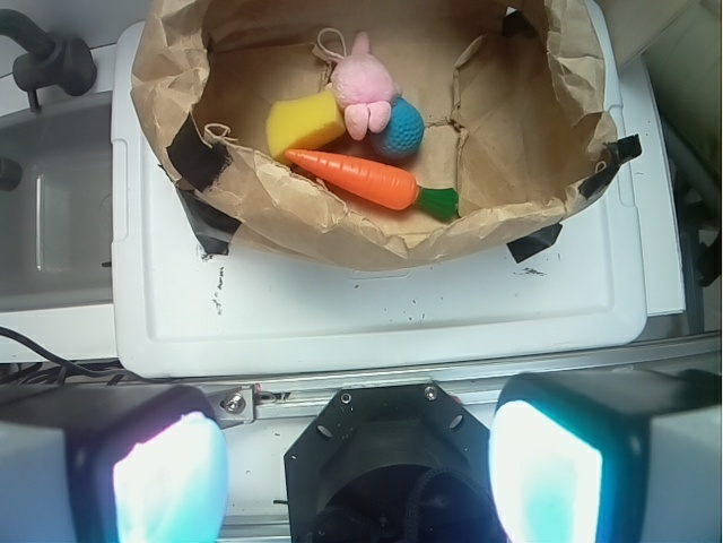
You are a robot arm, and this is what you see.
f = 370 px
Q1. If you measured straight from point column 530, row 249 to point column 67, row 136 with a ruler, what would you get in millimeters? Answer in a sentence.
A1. It comes to 417 mm.

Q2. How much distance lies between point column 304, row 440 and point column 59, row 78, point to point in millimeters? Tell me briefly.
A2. Somewhere around 362 mm.

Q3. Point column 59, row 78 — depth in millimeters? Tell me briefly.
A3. Looks like 294 mm.

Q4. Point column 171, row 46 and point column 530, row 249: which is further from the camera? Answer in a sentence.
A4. Point column 530, row 249 is further.

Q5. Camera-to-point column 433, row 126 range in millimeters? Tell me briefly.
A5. Maybe 286 mm.

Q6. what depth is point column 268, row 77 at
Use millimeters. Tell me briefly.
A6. 286 mm.

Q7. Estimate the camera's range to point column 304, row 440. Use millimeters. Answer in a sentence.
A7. I'd estimate 269 mm.

